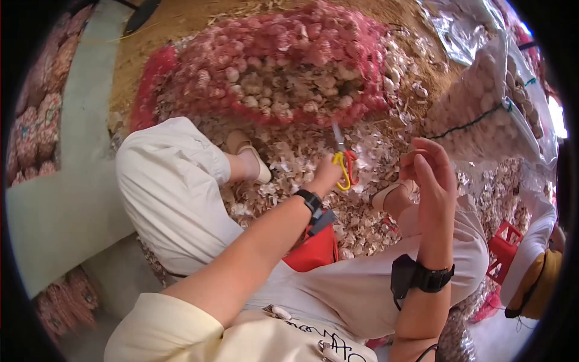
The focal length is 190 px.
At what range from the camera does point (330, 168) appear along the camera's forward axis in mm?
442

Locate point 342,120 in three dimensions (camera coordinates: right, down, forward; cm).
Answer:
(17.2, -20.8, 55.6)

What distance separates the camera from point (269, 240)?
11.56 inches

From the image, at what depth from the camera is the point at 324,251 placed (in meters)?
0.46

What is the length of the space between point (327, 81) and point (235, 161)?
1.168 feet

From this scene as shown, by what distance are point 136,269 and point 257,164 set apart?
48.60 inches

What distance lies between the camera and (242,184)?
0.67 metres

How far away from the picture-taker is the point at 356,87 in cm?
50.0

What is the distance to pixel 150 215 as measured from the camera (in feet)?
0.79

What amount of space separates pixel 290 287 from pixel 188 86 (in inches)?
25.15

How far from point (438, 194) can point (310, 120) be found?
516 millimetres

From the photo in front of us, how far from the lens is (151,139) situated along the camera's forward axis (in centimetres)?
27.3

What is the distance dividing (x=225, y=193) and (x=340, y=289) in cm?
53.9

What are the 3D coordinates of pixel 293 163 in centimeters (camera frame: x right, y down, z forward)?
(1.6, -7.3, 63.3)

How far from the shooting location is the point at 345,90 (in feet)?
1.72

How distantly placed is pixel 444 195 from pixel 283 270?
13.09 inches

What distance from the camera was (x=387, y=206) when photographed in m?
0.57

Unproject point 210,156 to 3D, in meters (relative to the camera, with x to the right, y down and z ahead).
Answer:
(-0.172, -0.062, 0.385)
